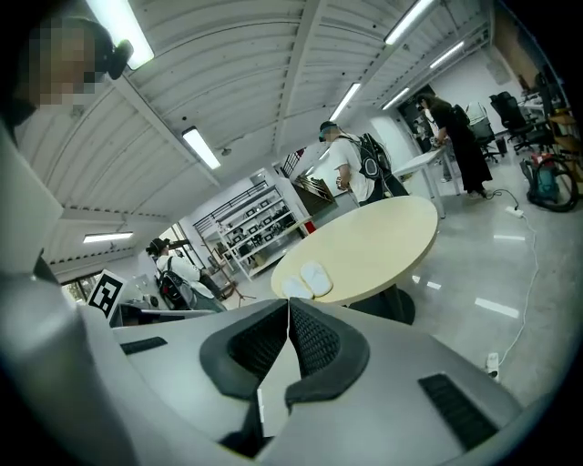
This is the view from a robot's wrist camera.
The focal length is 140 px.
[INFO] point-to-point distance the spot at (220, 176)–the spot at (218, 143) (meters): 1.42
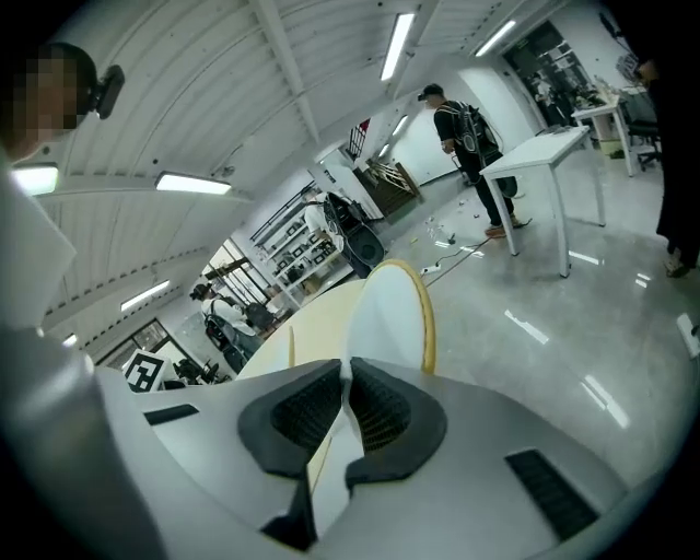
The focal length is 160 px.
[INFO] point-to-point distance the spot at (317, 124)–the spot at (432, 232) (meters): 3.14
